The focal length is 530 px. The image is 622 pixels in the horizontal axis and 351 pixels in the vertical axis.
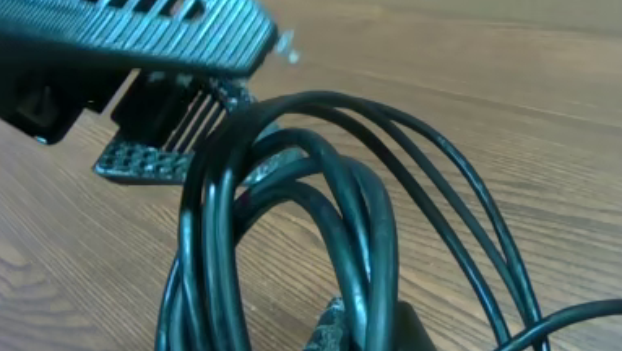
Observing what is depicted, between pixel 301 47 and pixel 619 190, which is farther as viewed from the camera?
pixel 301 47

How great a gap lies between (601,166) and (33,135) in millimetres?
399

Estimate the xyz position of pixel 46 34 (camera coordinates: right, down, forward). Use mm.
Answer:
(-51, -27, 108)

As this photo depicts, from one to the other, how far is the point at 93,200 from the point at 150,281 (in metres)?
0.163

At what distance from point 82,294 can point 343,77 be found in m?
0.357

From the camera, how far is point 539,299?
13.62 inches

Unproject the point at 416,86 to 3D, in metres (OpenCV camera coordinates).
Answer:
(0.120, -0.100, 0.581)

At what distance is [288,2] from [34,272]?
0.552 meters

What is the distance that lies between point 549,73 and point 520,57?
5.0cm

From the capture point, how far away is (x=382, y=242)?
0.092 m

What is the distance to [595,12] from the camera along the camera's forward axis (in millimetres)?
549

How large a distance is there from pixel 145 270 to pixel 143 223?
0.065m

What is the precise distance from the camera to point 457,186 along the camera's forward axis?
44.7 cm

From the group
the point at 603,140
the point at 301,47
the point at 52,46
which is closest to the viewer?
the point at 52,46

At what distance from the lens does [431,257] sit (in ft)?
1.312

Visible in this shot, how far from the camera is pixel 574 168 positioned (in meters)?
0.421

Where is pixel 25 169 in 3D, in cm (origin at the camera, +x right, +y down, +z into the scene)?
(-34.1, -0.9, 68.8)

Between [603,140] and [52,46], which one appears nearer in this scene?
[52,46]

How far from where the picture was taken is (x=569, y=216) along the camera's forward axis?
38.7 centimetres

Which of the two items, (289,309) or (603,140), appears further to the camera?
(603,140)

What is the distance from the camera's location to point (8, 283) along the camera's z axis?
0.533 meters

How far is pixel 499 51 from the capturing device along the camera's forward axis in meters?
0.585

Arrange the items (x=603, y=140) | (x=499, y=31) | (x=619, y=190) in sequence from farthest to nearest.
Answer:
1. (x=499, y=31)
2. (x=603, y=140)
3. (x=619, y=190)
